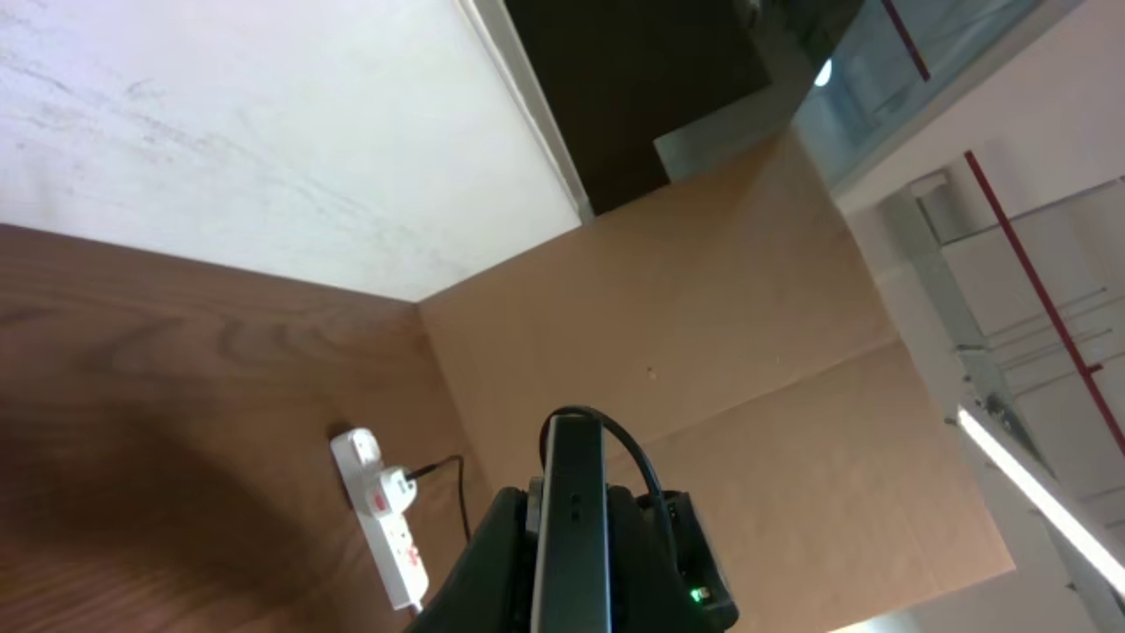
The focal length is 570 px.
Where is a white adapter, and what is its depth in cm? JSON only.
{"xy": [380, 489], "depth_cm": 62.3}
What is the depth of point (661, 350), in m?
1.01
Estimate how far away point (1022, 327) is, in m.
2.66
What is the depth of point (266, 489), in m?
0.53
